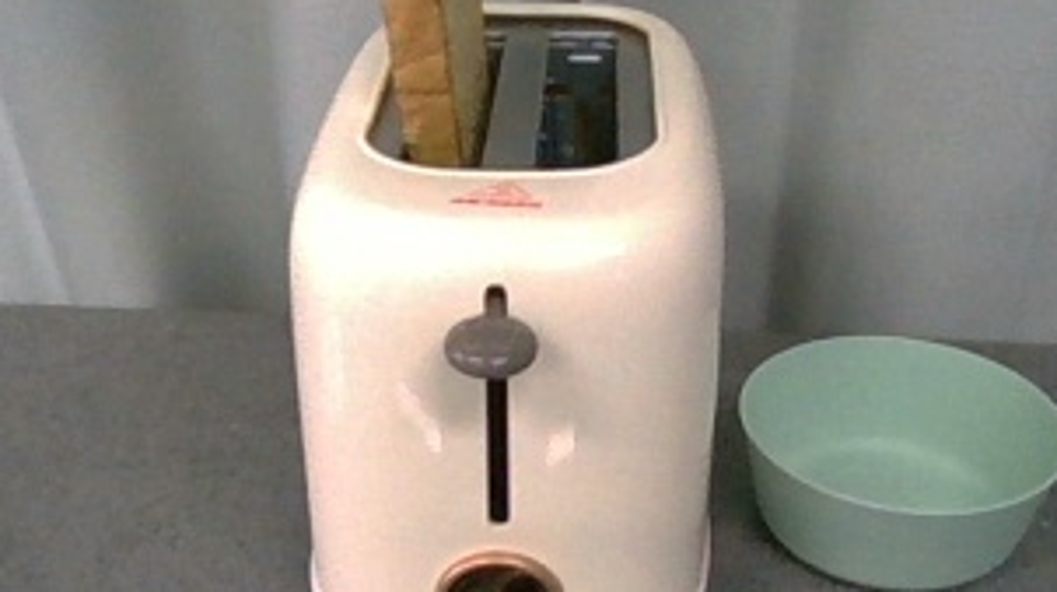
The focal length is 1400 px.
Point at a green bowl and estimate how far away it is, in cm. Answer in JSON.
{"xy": [908, 457], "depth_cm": 56.8}
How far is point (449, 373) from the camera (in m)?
0.386
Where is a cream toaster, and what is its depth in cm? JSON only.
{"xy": [505, 324], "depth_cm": 36.1}
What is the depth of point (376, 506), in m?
0.418
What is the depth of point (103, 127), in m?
0.639
